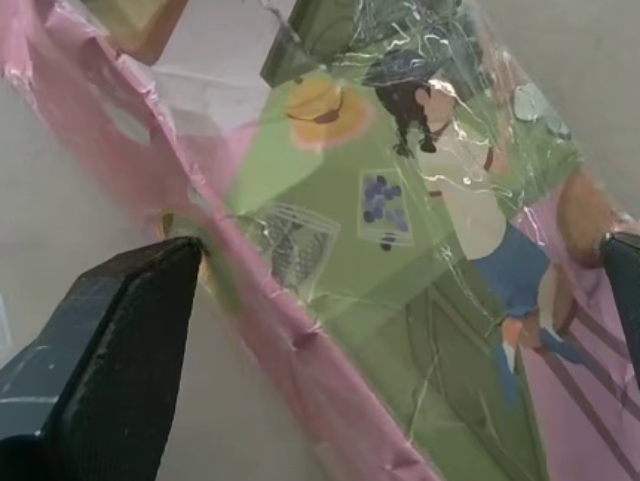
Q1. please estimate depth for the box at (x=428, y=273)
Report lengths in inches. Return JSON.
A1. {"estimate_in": 3.5}

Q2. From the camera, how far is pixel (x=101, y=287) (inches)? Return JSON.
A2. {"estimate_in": 3.0}

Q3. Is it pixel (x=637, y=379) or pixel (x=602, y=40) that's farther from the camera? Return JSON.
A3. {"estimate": "pixel (x=602, y=40)"}

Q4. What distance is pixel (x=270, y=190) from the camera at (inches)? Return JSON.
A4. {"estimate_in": 3.6}

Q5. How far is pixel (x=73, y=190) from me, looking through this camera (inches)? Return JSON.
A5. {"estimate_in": 5.0}

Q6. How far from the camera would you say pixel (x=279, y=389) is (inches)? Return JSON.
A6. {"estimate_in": 4.0}

